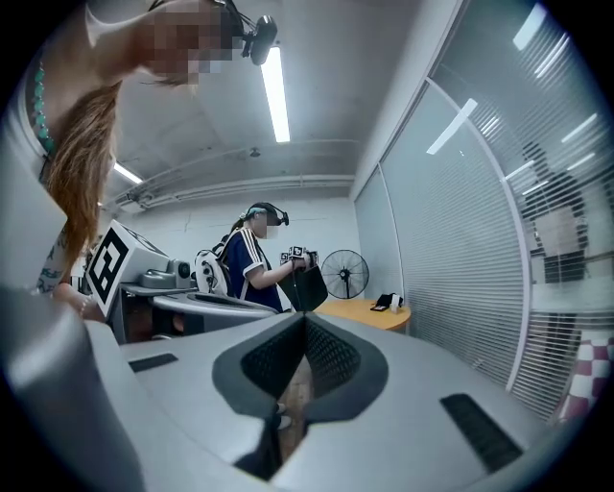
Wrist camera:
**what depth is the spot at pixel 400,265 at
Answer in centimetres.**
The distance from the camera to the spot at pixel 400,265 is 131.7 centimetres.

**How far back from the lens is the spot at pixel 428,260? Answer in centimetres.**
The spot at pixel 428,260 lies at roughly 93.8 centimetres from the camera.

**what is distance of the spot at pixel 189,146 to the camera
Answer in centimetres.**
In camera coordinates, the spot at pixel 189,146 has a depth of 220.6 centimetres.

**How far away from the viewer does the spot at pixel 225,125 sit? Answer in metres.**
Relative to the camera, the spot at pixel 225,125 sits at a depth of 1.960 metres.

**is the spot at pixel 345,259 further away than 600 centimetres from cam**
No

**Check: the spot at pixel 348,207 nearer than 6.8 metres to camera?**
Yes

